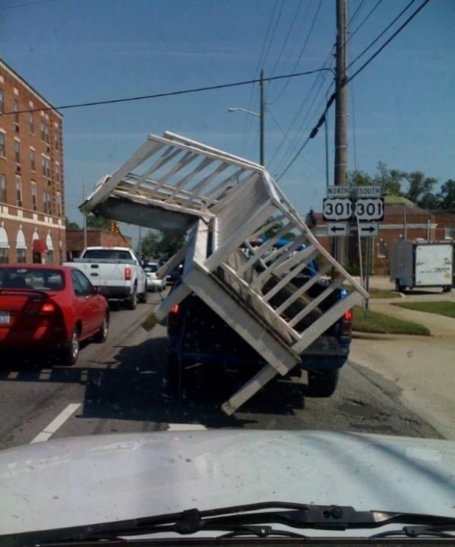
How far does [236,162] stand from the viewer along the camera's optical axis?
8.87m

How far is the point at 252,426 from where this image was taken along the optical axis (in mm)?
7723

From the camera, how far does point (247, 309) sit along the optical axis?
7562 mm

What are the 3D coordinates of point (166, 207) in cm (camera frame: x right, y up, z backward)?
(-78, 84, -929)

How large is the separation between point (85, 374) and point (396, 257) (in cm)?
2584

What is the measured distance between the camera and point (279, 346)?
24.9 feet

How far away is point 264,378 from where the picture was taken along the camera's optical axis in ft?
25.2

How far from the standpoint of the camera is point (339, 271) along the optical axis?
778 cm

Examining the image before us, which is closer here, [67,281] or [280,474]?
[280,474]

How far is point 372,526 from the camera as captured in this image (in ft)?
7.69

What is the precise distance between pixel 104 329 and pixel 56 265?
2.34 meters

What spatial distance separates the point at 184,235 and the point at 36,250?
151 feet

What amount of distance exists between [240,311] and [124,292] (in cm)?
1444

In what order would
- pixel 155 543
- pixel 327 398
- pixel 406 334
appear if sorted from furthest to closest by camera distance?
pixel 406 334 → pixel 327 398 → pixel 155 543

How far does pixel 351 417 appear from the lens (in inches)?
323

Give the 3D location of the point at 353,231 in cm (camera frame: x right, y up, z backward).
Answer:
(302, 101, -1750)

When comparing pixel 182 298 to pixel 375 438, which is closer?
pixel 375 438

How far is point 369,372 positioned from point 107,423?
195 inches

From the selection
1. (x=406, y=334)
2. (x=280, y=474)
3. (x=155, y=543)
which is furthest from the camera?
(x=406, y=334)

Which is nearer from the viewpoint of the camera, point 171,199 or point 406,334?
point 171,199

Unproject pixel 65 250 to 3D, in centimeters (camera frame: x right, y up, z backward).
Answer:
(-1503, 216, -6806)

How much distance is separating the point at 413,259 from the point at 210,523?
1201 inches

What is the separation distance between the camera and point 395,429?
7.71 metres
